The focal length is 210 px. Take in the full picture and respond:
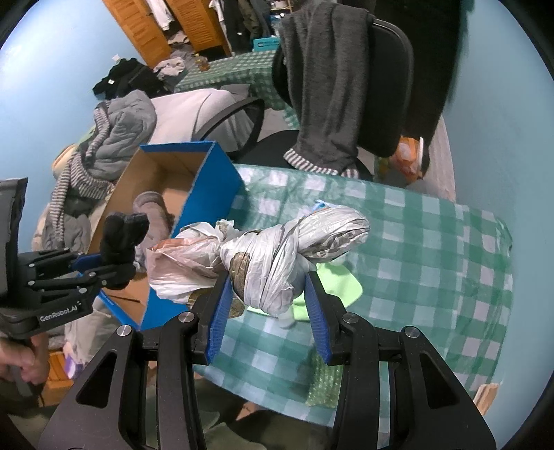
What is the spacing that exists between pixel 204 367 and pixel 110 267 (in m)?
0.233

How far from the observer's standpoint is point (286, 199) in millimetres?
360

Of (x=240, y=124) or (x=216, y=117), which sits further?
(x=240, y=124)

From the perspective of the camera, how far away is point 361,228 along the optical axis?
0.363 feet

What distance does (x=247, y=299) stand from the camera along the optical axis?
109 millimetres

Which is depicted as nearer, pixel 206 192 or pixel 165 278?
pixel 165 278

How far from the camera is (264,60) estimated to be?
1.300 m

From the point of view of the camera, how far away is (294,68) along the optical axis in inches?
19.45

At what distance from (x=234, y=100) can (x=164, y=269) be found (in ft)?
4.412

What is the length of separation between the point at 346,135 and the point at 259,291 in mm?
554

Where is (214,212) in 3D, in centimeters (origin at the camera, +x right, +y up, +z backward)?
(-8.7, 1.9, -34.2)

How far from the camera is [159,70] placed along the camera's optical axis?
5.173ft

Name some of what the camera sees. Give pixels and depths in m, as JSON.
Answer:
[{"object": "black office chair", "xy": [391, 86], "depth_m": 0.334}, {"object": "dark grey garment", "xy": [329, 86], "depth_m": 0.466}]

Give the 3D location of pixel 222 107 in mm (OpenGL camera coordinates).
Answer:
(-267, 683, -1099)

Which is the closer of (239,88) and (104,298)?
(104,298)

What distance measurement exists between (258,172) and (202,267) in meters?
0.304

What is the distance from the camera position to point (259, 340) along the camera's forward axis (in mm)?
279

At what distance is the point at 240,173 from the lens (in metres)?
0.411
